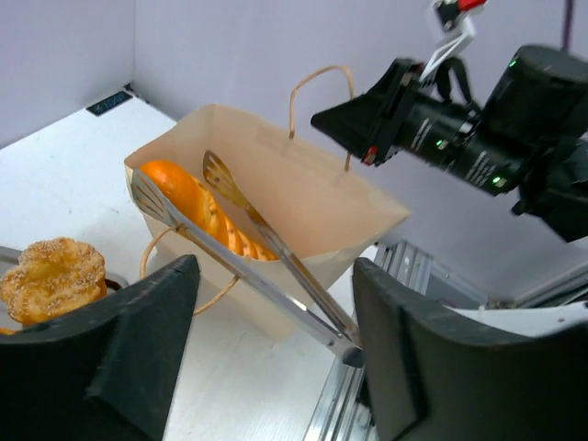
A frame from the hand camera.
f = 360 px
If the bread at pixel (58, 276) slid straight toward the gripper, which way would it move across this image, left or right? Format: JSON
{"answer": "right"}
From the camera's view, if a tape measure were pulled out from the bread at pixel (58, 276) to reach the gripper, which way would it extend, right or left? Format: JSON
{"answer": "right"}
